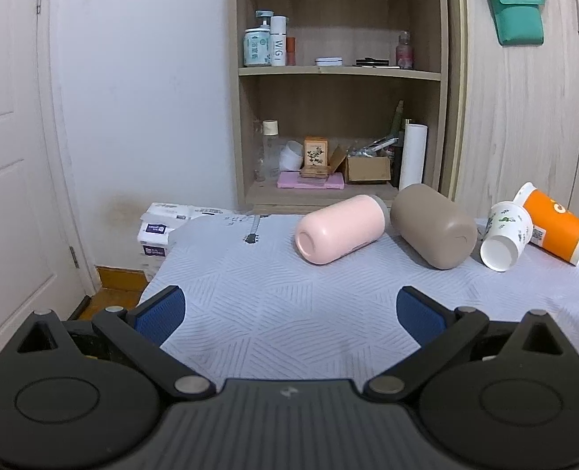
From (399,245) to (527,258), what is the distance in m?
0.192

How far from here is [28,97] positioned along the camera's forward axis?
2.793ft

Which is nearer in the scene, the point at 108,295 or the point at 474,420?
the point at 474,420

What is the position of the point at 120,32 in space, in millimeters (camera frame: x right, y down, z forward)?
(-605, -713, 905)

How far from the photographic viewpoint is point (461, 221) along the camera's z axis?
0.333 meters

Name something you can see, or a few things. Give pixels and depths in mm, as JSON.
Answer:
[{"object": "taupe cup", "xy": [433, 226], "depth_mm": 344}, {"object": "worktop", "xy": [283, 319], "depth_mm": 297}, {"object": "pink cup", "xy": [340, 229], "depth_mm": 367}]

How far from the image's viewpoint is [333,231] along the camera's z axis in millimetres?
362

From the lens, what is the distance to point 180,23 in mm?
897

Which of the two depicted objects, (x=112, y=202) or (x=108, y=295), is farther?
(x=108, y=295)

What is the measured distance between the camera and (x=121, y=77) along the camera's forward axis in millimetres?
986

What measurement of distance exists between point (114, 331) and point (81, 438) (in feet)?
0.132

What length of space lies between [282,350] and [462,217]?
0.791 ft

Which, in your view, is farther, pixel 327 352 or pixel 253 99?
pixel 253 99

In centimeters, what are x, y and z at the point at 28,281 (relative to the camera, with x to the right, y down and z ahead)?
(-100.5, 20.1, 97.6)

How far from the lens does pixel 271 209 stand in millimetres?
787

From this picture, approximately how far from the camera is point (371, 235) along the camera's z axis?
39.3cm

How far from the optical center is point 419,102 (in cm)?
78.6

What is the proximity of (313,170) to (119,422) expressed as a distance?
855mm
